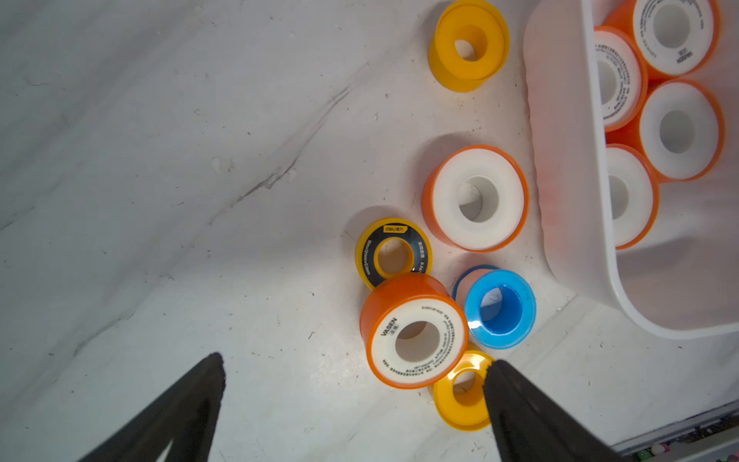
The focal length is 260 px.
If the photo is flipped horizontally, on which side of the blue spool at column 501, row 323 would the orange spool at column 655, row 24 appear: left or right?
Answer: left
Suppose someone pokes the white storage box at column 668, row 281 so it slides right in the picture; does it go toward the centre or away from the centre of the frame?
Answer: away from the centre
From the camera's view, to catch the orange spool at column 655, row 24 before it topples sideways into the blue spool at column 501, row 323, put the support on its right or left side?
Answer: left
